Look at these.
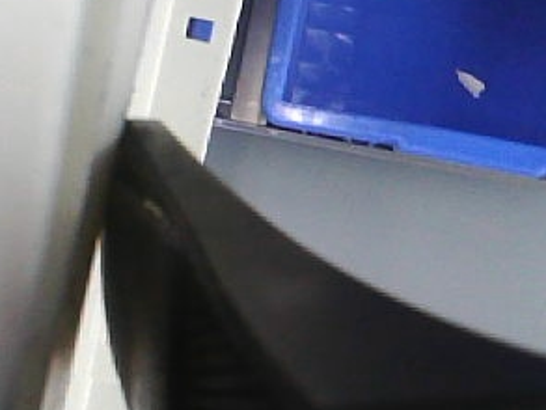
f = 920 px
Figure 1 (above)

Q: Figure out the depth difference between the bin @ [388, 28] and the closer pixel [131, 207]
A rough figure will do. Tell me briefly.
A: 32in, approximately.
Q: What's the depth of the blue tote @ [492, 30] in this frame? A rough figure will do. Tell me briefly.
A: The camera is 36in from the blue tote @ [492, 30].
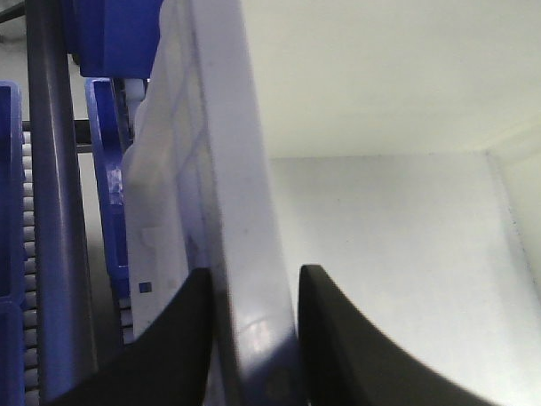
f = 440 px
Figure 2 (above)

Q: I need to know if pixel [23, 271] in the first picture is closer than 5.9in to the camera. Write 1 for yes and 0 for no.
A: 1
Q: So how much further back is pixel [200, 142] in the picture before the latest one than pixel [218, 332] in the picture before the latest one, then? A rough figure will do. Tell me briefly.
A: The gap is 10in.
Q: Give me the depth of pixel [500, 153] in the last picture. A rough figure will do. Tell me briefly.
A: I'd say 18in.
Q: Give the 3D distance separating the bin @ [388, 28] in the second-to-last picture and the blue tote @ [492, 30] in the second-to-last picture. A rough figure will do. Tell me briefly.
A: 4in
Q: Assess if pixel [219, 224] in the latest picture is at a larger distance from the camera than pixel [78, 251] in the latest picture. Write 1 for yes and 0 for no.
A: 0
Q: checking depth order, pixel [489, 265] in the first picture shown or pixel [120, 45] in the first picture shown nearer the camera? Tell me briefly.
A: The closer one is pixel [120, 45] in the first picture shown.
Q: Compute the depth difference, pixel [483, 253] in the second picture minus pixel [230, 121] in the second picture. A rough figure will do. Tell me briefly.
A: Around 12in deeper.
